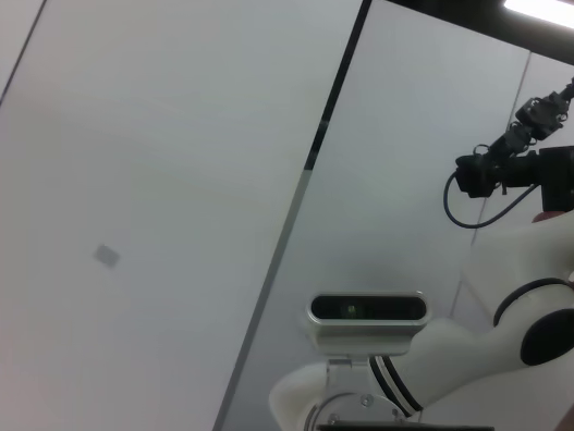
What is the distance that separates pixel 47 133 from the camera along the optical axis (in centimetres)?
76.9

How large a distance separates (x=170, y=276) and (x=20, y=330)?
18.0 cm

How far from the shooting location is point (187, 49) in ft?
2.626

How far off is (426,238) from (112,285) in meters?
0.712

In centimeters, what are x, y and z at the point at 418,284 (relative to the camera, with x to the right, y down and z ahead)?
(25.2, 13.3, 128.4)

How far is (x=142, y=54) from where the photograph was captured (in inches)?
31.18

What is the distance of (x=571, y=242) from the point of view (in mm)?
691

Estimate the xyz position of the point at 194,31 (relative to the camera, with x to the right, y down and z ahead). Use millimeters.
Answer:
(-112, -224, 804)

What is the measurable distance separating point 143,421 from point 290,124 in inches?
15.32

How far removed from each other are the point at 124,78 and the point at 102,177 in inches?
4.79

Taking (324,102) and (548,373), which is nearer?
(324,102)

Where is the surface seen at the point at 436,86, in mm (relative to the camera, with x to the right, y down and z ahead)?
(297, -258, 1341)

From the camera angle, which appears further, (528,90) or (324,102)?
(528,90)

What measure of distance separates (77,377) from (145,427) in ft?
0.316

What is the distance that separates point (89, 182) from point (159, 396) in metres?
0.263

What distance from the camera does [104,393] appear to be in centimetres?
75.9

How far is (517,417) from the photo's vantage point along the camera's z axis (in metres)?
1.270

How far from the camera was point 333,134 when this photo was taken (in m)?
1.278

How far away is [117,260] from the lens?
2.531ft

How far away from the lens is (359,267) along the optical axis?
126.7 cm

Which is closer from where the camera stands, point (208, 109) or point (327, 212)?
point (208, 109)
